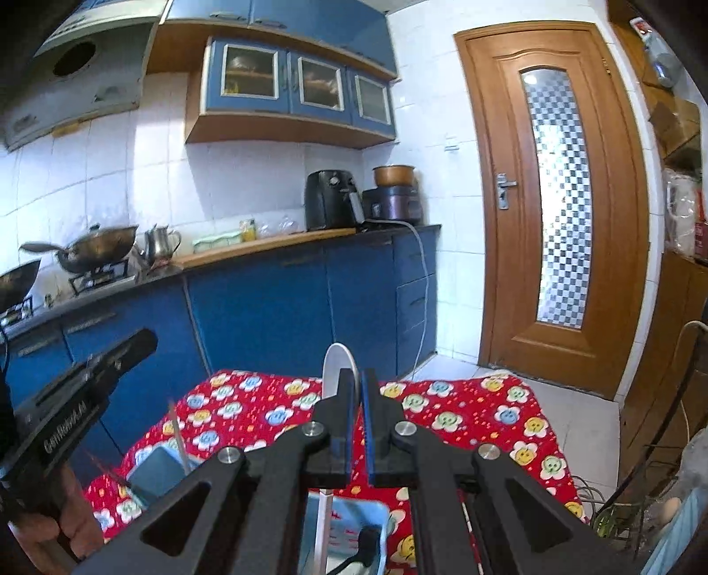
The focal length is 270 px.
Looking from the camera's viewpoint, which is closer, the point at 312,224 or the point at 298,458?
the point at 298,458

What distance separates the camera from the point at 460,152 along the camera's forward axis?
1.16 m

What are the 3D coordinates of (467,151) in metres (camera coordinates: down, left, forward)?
(-0.795, -0.572, 1.134)

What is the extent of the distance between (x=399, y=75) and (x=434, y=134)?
491mm

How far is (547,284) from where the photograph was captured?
3.491 ft

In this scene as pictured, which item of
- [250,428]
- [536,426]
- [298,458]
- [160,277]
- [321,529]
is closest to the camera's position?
[298,458]

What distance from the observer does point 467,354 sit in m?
1.50

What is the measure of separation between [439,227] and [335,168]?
701mm

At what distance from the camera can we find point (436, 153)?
1251mm

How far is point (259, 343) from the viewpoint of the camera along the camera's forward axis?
30.93 inches

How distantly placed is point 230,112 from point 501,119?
3.934ft

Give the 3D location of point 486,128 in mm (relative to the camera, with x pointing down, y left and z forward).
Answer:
(-886, -648, 1010)

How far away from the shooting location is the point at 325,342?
0.98m

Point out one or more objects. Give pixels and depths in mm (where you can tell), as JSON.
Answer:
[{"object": "light blue holder", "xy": [380, 521]}, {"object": "red flowered tablecloth", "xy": [464, 397], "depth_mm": 361}]

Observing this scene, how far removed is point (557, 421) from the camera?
0.89 m

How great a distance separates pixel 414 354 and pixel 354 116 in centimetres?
130.6

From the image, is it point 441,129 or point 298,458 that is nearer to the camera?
point 298,458

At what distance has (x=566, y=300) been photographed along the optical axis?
1010mm
